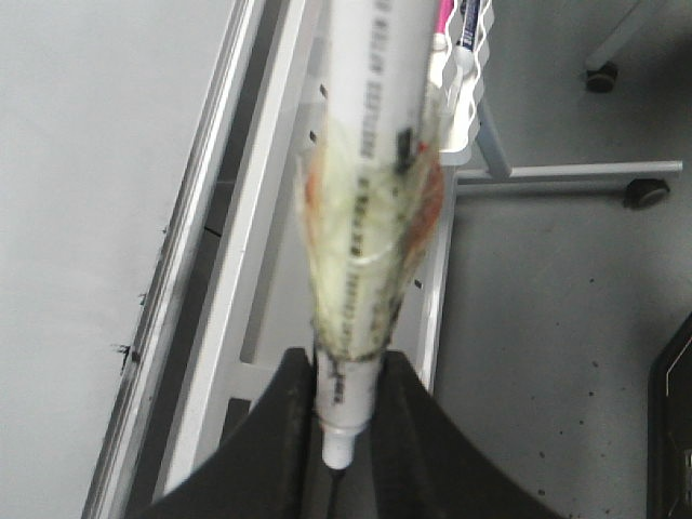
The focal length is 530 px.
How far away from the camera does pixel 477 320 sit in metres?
1.019

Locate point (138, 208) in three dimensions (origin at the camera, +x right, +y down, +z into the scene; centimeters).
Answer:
(-9.4, -1.4, 24.3)

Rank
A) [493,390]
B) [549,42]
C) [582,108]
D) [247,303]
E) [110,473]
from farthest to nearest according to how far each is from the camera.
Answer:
[549,42], [582,108], [493,390], [247,303], [110,473]

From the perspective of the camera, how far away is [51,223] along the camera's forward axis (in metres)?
0.206

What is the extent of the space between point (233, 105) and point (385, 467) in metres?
0.241

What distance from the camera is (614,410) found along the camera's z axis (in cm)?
87.6

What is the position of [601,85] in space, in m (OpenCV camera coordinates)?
(0.502, -0.299, 1.059)

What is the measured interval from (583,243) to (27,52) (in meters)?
0.966

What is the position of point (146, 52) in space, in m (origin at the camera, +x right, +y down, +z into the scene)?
(-0.091, -0.085, 0.245)

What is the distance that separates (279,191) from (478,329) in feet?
2.476

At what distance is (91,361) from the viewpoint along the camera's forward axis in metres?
0.223

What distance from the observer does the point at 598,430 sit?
0.875 meters

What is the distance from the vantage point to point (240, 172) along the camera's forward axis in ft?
1.032

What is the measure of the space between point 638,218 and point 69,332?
980 millimetres

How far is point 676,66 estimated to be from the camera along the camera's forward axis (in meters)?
1.020

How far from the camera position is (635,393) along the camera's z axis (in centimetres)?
87.2

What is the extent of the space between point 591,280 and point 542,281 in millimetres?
83

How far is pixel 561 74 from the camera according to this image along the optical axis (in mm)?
1116

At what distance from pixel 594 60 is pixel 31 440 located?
3.689 feet

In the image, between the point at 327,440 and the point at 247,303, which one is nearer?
the point at 327,440

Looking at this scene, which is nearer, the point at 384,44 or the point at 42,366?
the point at 384,44

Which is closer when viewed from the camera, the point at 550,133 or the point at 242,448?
the point at 242,448

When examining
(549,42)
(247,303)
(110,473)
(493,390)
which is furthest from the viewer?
(549,42)
